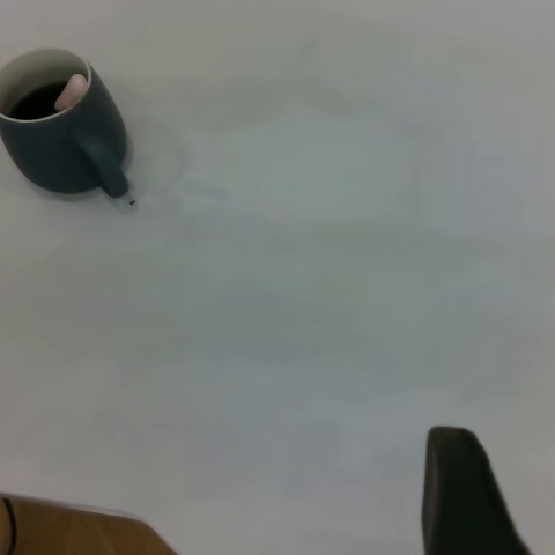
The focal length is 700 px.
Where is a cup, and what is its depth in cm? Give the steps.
Location: (68, 150)
Edges: (11, 155), (113, 104)
Apparent size = sqrt((113 - 11)**2 + (155 - 104)**2) = 114 px
Real size ~ 9.2 cm
Distance from the camera = focal length * real size / apparent size = 700 * 9.2 / 114 = 56.5 cm
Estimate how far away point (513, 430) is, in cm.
48.7
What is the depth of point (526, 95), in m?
0.638
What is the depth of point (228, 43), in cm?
68.8
